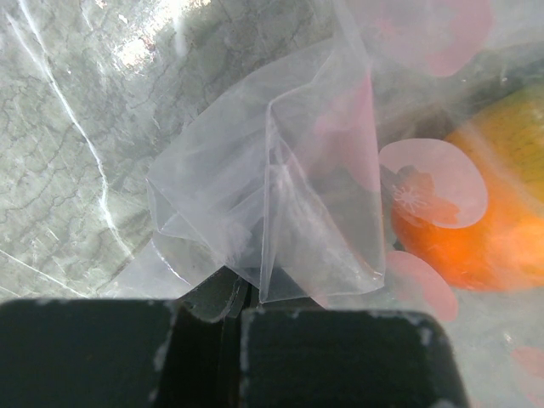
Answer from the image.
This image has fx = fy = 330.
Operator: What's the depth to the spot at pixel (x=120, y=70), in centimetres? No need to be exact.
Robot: 11 cm.
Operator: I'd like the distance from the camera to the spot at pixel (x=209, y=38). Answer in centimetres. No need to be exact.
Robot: 10 cm.
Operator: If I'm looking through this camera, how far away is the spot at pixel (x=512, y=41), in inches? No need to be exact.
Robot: 4 in.
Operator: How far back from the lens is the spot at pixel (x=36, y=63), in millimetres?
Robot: 105 mm.
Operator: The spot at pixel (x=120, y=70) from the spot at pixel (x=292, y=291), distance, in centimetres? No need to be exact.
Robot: 9 cm.
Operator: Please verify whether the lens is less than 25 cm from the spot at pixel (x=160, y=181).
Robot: Yes.
